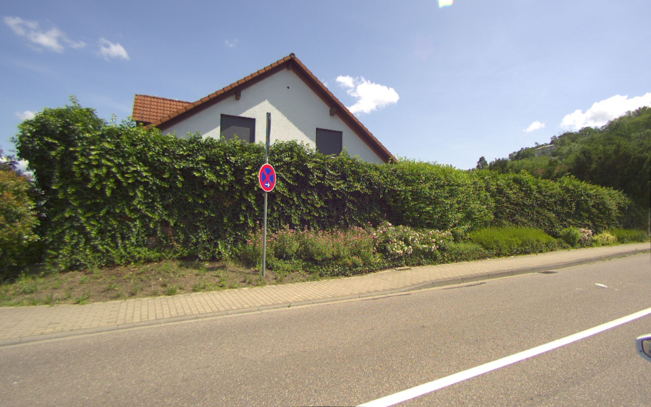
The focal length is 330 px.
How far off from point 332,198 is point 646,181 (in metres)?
21.1

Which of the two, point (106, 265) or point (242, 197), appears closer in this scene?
point (106, 265)

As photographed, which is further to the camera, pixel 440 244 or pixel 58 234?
pixel 440 244

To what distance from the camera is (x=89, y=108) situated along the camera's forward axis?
706 cm

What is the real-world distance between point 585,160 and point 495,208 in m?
13.1

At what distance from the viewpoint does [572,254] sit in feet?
38.9

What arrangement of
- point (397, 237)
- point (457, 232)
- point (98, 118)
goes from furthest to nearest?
point (457, 232) → point (397, 237) → point (98, 118)

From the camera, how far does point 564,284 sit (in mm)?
7175

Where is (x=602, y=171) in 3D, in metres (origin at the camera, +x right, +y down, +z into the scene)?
(17.27, -2.12, 21.03)

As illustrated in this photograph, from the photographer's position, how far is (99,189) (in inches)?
276

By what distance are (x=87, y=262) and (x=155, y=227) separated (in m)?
1.41

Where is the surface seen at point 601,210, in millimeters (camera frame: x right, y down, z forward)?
(14794, 224, 18046)

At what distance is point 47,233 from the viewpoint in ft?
21.6

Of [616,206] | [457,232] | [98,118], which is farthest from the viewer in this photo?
[616,206]

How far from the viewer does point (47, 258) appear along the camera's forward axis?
6533 mm

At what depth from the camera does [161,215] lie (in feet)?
24.8

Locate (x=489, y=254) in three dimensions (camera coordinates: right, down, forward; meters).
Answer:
(5.39, 1.56, 11.15)

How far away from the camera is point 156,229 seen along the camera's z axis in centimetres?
757

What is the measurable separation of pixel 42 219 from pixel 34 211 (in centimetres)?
21

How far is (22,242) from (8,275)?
1295 mm

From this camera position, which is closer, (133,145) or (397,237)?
(133,145)

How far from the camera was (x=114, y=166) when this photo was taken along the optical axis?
22.6 ft

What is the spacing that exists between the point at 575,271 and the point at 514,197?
18.6 ft
